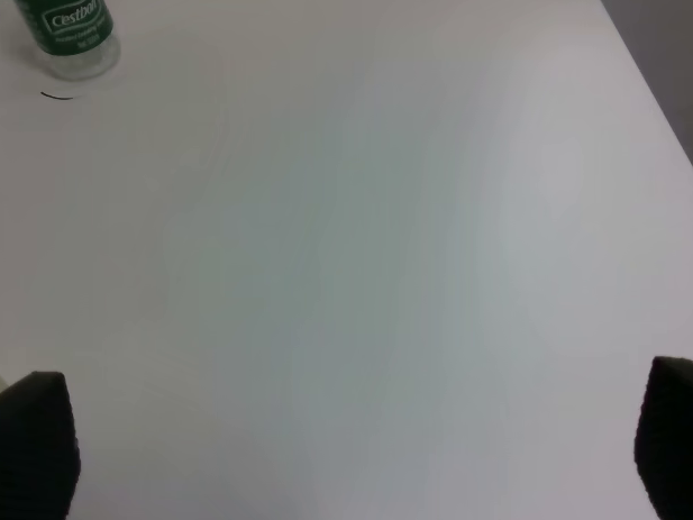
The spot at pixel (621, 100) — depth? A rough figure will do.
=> 0.50 metres.
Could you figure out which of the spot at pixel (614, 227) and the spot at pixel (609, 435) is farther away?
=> The spot at pixel (614, 227).
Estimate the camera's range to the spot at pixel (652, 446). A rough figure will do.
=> 0.12 metres.
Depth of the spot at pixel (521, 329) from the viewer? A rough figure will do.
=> 0.38 metres.
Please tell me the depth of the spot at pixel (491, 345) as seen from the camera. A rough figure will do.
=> 0.37 metres.
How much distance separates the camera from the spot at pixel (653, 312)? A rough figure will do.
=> 0.39 metres.
